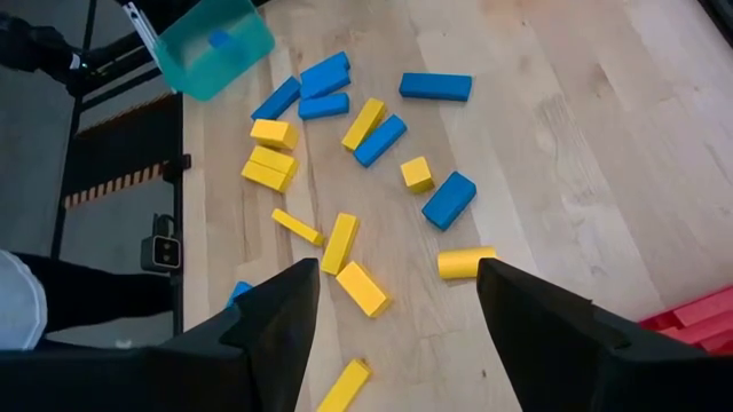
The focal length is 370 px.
- what's the side-to-side gap from the fingers to the yellow block at pixel (372, 112)
- 5 mm left.
- Determine how far the end effector tips are from the long blue block at pixel (436, 86).
- ~415 mm.
- I'd like to know the vertical offset, gripper frame, from my fingers' line to the yellow block at pixel (372, 112).
- 1 mm up.
